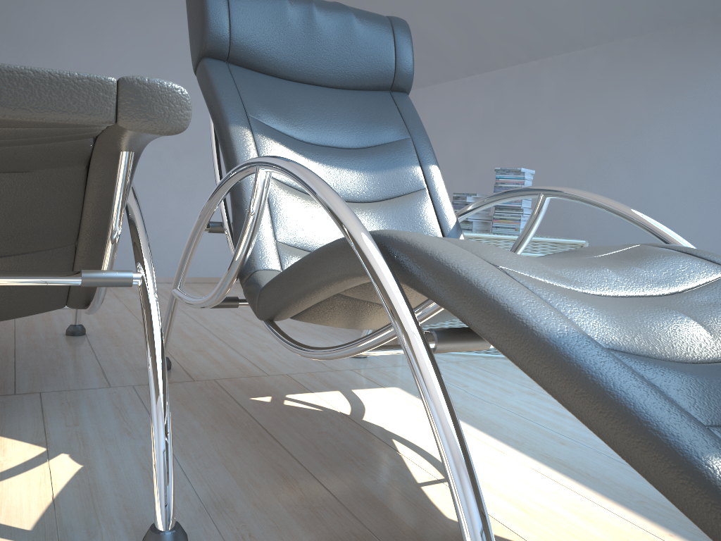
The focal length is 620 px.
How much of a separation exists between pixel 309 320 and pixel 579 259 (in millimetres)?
616

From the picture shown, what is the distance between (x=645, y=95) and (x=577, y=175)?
0.53 m

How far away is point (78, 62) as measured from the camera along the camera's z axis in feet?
12.4

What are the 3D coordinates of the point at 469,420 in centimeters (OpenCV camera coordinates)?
(31, 43, 178)

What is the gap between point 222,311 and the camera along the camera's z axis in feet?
10.7

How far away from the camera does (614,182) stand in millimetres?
3145

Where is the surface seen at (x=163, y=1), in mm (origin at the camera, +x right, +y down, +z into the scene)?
(-1249, -1709, 3962)

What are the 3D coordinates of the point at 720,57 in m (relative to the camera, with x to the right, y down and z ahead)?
(1.54, -0.91, 2.68)

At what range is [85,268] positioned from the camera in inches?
55.1

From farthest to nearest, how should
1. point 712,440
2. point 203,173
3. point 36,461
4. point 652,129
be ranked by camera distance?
point 203,173
point 652,129
point 36,461
point 712,440

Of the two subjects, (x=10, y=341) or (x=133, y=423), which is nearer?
(x=133, y=423)

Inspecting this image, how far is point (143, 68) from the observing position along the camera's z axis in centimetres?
395

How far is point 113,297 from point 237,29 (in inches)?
83.1

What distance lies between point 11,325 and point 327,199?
2.19m

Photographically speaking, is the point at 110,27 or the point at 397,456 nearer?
the point at 397,456

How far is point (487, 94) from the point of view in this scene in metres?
4.00

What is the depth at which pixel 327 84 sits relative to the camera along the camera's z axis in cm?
198

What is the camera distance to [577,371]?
62cm

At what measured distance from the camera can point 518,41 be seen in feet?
11.6

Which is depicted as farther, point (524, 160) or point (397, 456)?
point (524, 160)

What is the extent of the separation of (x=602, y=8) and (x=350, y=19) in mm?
1597

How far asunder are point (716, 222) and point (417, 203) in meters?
1.62

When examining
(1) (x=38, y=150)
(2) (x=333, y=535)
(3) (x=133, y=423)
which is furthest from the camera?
(3) (x=133, y=423)
